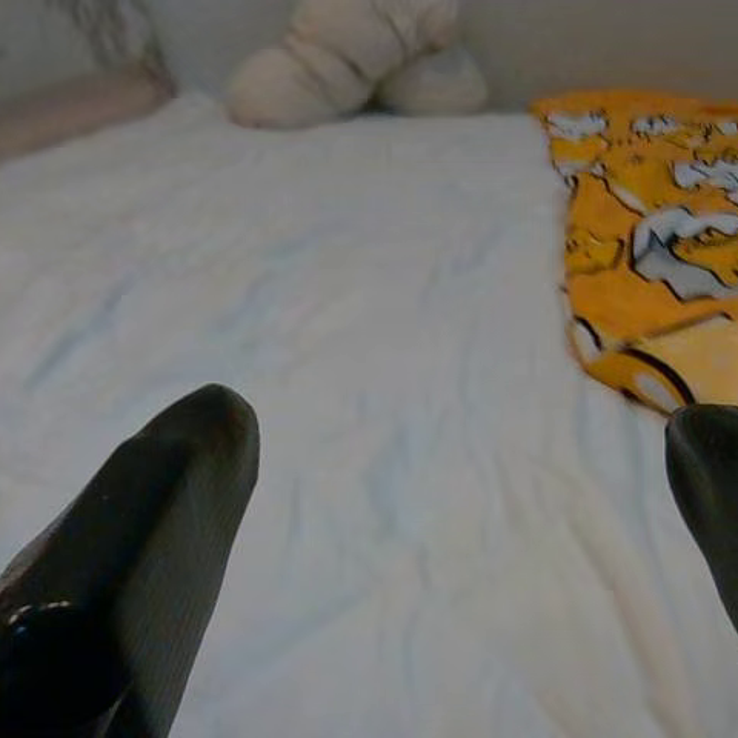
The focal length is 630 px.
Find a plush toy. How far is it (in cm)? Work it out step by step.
Location: (349, 53)
Opposite edges: (238, 69), (465, 49)
Span in pixels = √((465 − 238)² + (69 − 49)²) = 228 px
Physical span ≈ 39.4 cm
Distance from the camera = focal length × physical span / span in pixels = 630 × 39.4 / 228 = 108.9 cm
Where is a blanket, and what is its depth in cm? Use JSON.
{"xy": [735, 260], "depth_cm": 53.0}
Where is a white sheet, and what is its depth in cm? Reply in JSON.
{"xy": [466, 560], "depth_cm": 28.0}
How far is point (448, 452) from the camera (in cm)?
33.9
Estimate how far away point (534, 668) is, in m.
0.240
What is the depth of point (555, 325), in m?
0.455
